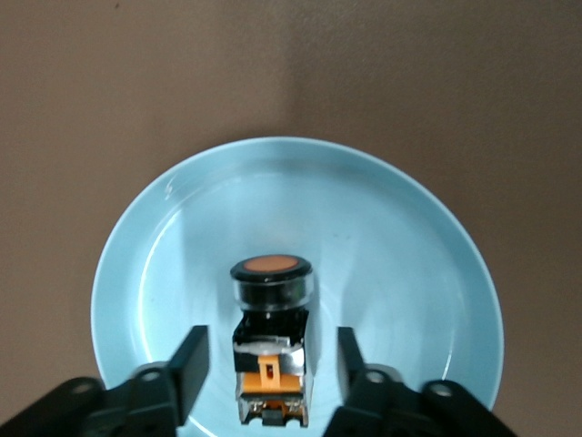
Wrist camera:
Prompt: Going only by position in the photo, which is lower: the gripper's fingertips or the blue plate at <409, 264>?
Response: The gripper's fingertips

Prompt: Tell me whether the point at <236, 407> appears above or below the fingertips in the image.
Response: Below

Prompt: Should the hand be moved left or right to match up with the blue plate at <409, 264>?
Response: Right

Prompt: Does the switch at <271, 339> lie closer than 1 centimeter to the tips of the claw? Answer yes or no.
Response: No

